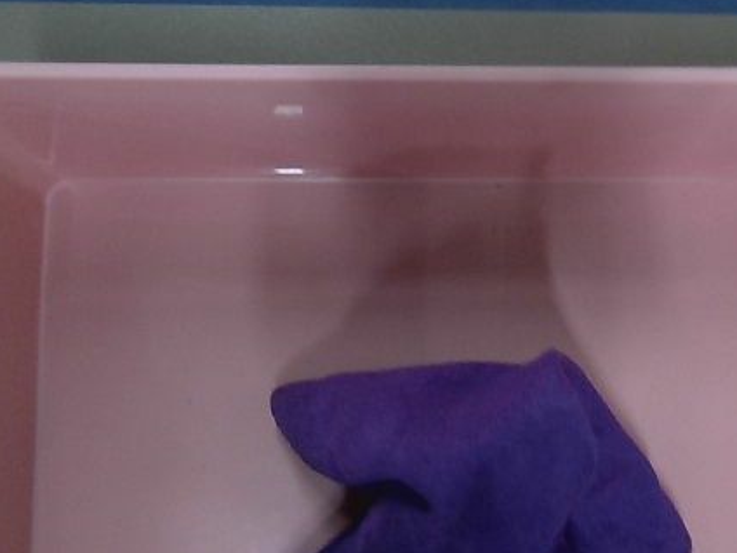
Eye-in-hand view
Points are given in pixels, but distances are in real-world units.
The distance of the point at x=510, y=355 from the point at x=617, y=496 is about 65mm.
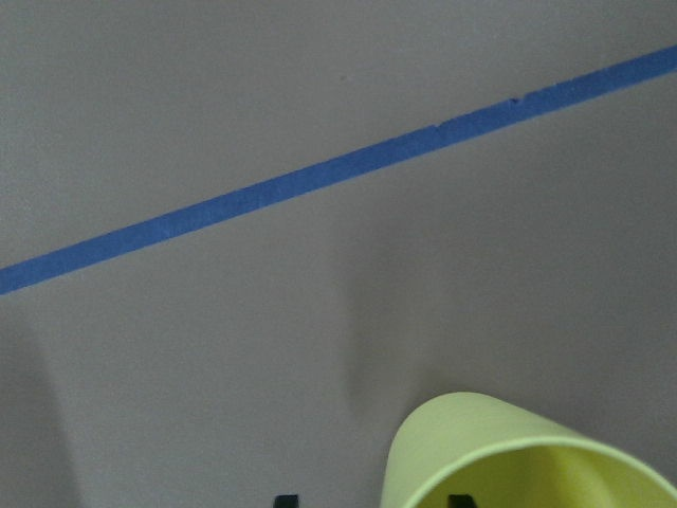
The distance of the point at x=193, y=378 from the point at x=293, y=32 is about 141mm.
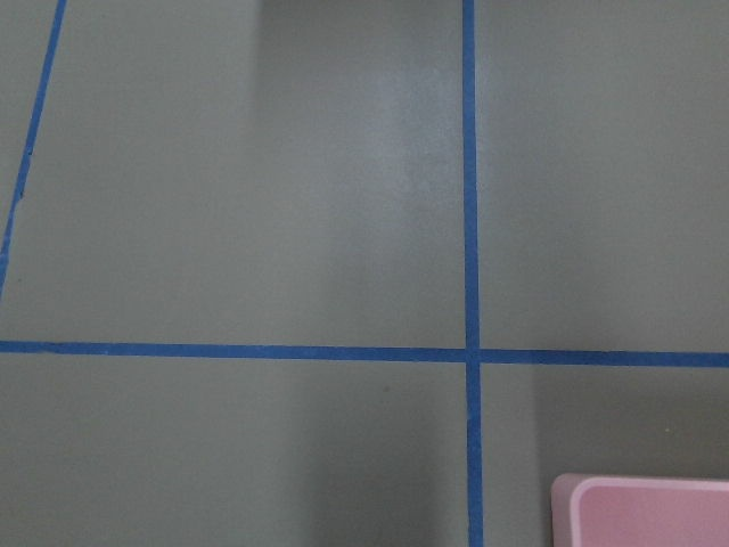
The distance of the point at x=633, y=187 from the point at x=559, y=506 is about 239mm.
